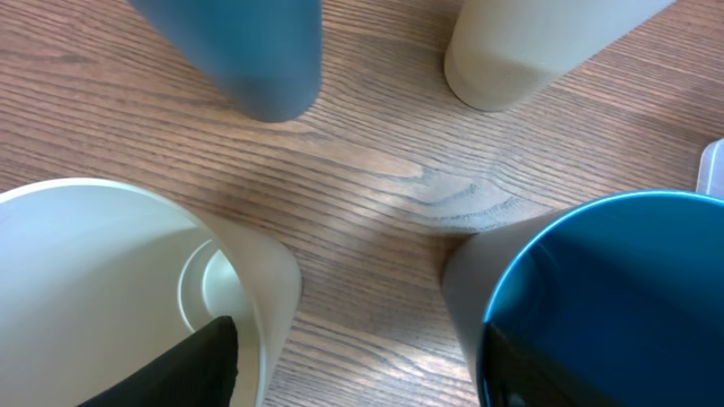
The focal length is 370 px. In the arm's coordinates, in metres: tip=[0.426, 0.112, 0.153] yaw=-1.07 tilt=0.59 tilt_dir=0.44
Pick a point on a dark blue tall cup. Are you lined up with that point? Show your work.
Dark blue tall cup: pixel (534, 287)
Spot straight below the gripper: (352, 284)
Gap right in the image ≈ 0.111 m
Gap up in the image ≈ 0.001 m
Image right, in the arm's axes = (cos(yaw), sin(yaw)) = (cos(-1.07), sin(-1.07)) = (0.480, -0.877)
Image up, in the arm's axes = (-sin(yaw), cos(yaw)) = (0.877, 0.480)
Move = gap right · image right + gap up · image up = 0.111 · (0.480, -0.877) + 0.001 · (0.877, 0.480) = (0.054, -0.097) m
Goal = tip + move = (0.426, 0.112) + (0.054, -0.097) = (0.480, 0.015) m
Length of the move = √(0.054² + (-0.097)²) = 0.111 m
Lined up (within 0.02 m)? 0.111 ≥ 0.02, so no
